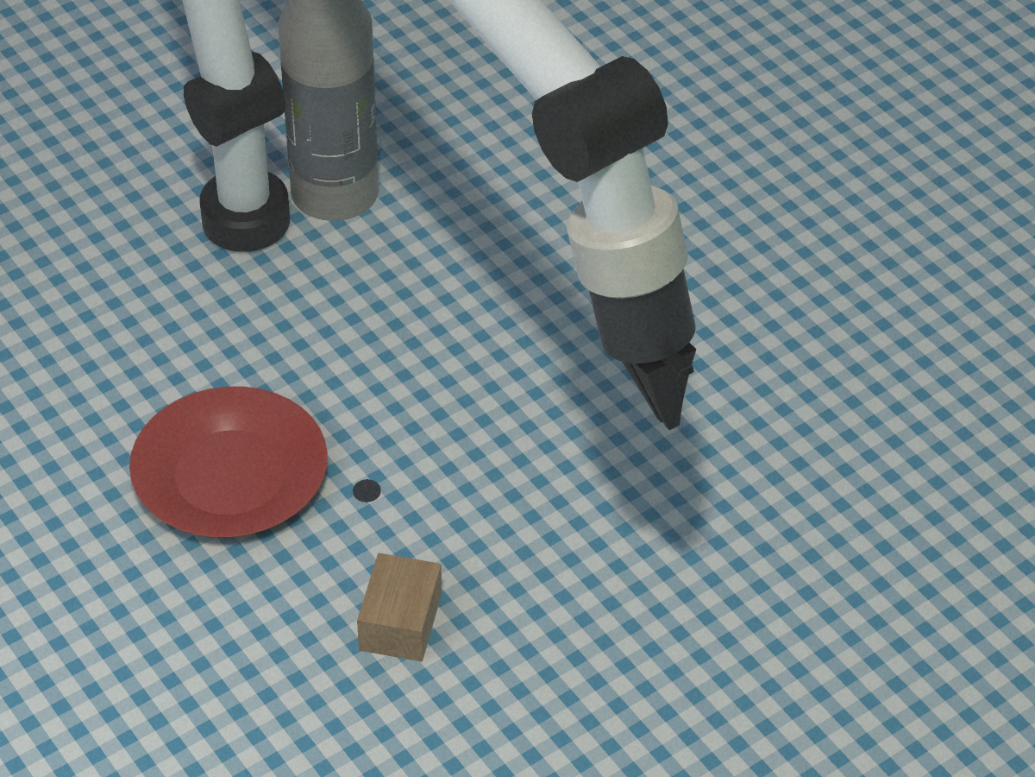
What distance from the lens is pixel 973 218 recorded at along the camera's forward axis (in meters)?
2.18

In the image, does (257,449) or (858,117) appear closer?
(257,449)

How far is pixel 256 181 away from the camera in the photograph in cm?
210.7

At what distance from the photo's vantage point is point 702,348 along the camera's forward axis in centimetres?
207.7

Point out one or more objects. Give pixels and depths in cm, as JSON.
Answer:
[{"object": "coin", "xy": [366, 490], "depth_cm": 197.0}, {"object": "block", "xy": [399, 607], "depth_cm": 185.2}]

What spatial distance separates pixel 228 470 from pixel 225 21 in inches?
13.88

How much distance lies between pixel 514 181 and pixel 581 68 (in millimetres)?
656

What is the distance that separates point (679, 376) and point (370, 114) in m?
0.55

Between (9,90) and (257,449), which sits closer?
(257,449)

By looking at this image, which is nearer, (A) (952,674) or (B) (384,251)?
(A) (952,674)

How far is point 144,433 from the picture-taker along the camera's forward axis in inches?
78.14

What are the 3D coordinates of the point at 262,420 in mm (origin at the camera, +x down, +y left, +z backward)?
(25, 201, -2007)

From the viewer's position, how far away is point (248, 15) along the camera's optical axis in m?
2.35

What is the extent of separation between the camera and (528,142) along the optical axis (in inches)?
88.11

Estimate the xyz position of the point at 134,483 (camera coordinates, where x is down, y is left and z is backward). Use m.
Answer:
(0.072, 0.293, -1.951)

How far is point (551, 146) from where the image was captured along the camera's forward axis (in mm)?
1559

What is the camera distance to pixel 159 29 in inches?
91.88

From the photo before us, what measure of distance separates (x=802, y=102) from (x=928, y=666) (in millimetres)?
617
